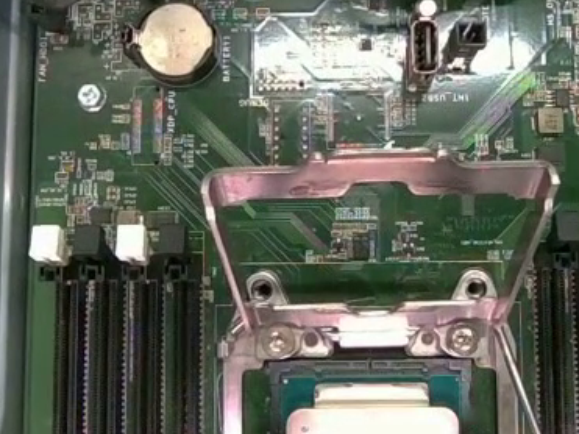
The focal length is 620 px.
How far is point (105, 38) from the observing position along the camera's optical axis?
17.3 centimetres

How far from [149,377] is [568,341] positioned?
10.8 centimetres

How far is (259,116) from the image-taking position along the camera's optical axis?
0.168 meters

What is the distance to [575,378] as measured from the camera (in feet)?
0.503

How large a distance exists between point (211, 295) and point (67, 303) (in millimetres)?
37

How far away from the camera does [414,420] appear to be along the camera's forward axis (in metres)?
0.150

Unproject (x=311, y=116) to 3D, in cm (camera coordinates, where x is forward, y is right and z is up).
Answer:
(16.7, 0.6, 2.7)

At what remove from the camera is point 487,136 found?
0.163 m

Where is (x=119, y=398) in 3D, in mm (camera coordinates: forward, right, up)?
(164, -43, -47)

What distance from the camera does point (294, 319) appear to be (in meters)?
0.160

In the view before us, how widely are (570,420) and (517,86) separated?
0.088 m

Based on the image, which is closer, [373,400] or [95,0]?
[373,400]

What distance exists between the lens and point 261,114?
0.168 metres

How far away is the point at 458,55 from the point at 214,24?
6.7 cm

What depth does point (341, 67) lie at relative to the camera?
16.7 centimetres

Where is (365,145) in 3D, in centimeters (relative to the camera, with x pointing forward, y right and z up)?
(16.5, 2.1, 1.9)

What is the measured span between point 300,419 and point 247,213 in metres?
0.054

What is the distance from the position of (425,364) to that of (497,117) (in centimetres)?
6.8

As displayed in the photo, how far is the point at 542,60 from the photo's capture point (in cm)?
16.3
